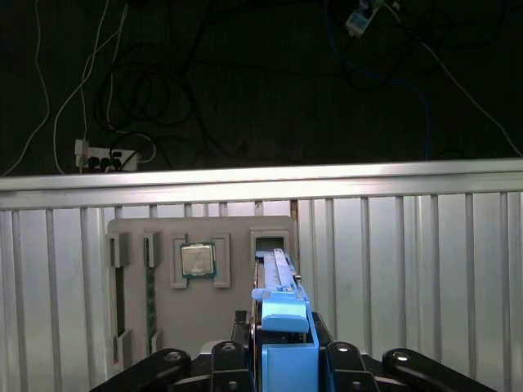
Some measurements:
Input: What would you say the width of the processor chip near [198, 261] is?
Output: 0.035 m
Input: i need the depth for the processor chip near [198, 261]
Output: 0.344 m
